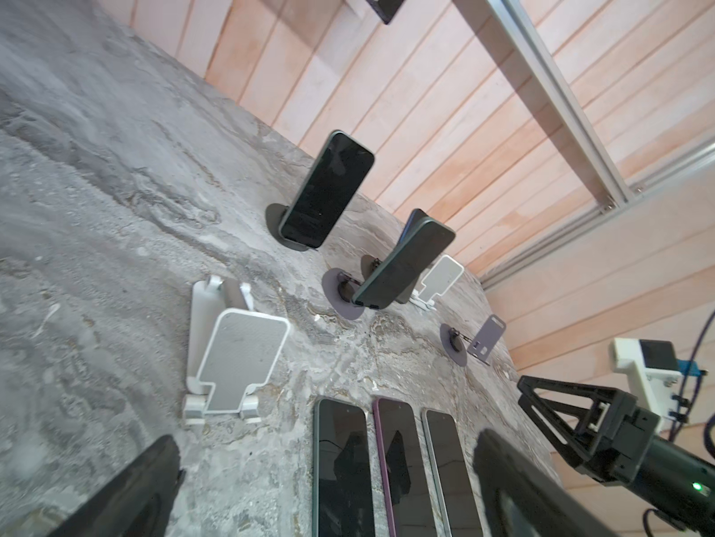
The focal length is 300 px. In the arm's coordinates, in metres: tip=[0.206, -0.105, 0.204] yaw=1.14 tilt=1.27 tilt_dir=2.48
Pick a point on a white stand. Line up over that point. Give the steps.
White stand: pixel (237, 338)
Where the gripper would land: (157, 516)
Gap right in the image ≈ 0.010 m
Gap up in the image ≈ 0.106 m
Image right, in the arm's axes = (cos(yaw), sin(yaw)) = (cos(1.14), sin(1.14)) = (0.418, 0.909)
Image up, in the arm's axes = (-sin(yaw), cos(yaw)) = (-0.909, 0.418)
Move = gap right × image right + gap up × image up = 0.010 × (0.418, 0.909) + 0.106 × (-0.909, 0.418) = (-0.092, 0.053) m
Target = tip + move = (0.206, -0.105) + (-0.092, 0.053) = (0.114, -0.052) m
Distance to move = √((-0.092)² + 0.053²) = 0.106 m
Lined up before the move (within 0.02 m)? 0.106 ≥ 0.02, so no
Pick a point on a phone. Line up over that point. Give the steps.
Phone: pixel (345, 161)
Where the gripper would land: (157, 516)
Gap right in the image ≈ 0.071 m
Gap up in the image ≈ 0.321 m
Image right, in the arm's axes = (cos(yaw), sin(yaw)) = (cos(1.14), sin(1.14)) = (0.418, 0.909)
Image up, in the arm's axes = (-sin(yaw), cos(yaw)) = (-0.909, 0.418)
Move = gap right × image right + gap up × image up = 0.071 × (0.418, 0.909) + 0.321 × (-0.909, 0.418) = (-0.262, 0.199) m
Target = tip + move = (0.206, -0.105) + (-0.262, 0.199) = (-0.056, 0.094) m
Distance to move = √((-0.262)² + 0.199²) = 0.329 m
Lined up before the move (within 0.02 m)? 0.329 ≥ 0.02, so no
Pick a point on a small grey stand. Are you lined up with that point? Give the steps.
Small grey stand: pixel (336, 276)
Where the gripper would land: (157, 516)
Gap right in the image ≈ 0.167 m
Gap up in the image ≈ 0.295 m
Image right, in the arm's axes = (cos(yaw), sin(yaw)) = (cos(1.14), sin(1.14)) = (0.418, 0.909)
Image up, in the arm's axes = (-sin(yaw), cos(yaw)) = (-0.909, 0.418)
Move = gap right × image right + gap up × image up = 0.167 × (0.418, 0.909) + 0.295 × (-0.909, 0.418) = (-0.198, 0.275) m
Target = tip + move = (0.206, -0.105) + (-0.198, 0.275) = (0.008, 0.170) m
Distance to move = √((-0.198)² + 0.275²) = 0.339 m
Lined up (within 0.02 m)? 0.339 ≥ 0.02, so no
